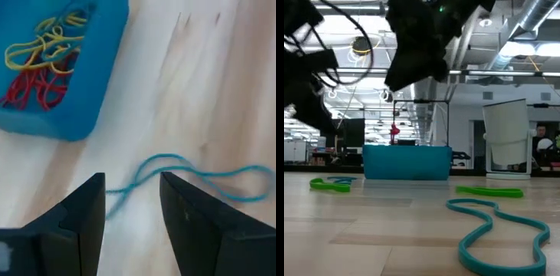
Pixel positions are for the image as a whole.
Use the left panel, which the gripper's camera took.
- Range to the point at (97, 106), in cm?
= 22.1
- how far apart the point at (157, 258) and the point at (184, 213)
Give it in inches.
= 4.3
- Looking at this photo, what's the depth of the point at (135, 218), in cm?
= 18.6
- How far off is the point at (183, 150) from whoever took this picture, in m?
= 0.200
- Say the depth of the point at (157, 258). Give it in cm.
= 17.3
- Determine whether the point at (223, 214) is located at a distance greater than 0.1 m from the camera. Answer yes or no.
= No
